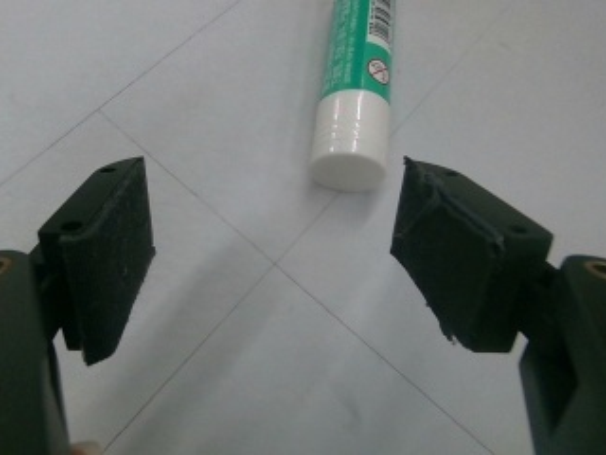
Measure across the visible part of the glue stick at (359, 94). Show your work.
Actual size ≈ 2.3 cm
Opposite edges: (322, 91), (389, 97)
Size in pixels = √((389 - 322)² + (97 - 91)²) = 67 px
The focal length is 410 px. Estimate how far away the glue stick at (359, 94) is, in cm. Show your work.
Distance from the camera = focal length · actual size / size in pixels = 410 · 2.3 / 67 = 14.1 cm
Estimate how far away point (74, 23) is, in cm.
17.8
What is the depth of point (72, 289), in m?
0.077
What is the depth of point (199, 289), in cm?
13.7
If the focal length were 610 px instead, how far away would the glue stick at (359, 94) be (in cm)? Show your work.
Distance from the camera = focal length · actual size / size in pixels = 610 · 2.3 / 67 = 20.9 cm
